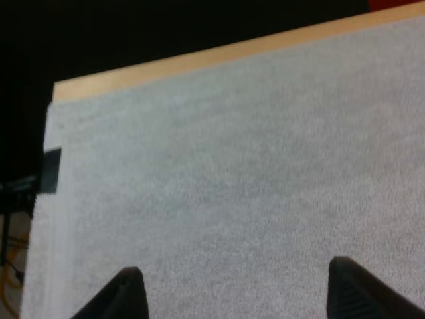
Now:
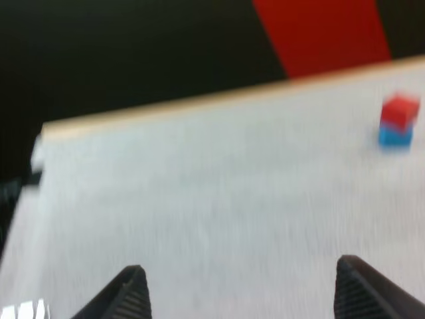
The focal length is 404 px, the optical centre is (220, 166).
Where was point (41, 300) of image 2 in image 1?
out of view
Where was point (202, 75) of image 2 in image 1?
out of view
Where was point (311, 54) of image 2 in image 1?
out of view
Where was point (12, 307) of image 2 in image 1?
out of view
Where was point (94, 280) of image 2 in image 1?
out of view
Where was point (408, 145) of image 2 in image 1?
out of view
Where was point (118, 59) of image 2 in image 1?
out of view
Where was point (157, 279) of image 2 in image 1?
out of view
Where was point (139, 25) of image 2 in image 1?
out of view
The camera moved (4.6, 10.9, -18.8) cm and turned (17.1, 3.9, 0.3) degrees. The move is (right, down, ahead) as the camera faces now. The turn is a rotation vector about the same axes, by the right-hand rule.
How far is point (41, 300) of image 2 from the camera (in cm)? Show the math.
In image 1: out of view, so can't triangulate
Estimated depth ~ 47.7 cm
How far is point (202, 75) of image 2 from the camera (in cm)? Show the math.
In image 1: out of view, so can't triangulate
Estimated depth ~ 96.0 cm
